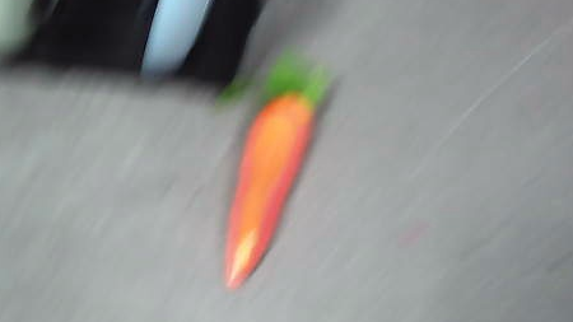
Prompt: Hey, how wide's the carrot at (280, 130)?
Response: Close to 39 millimeters.

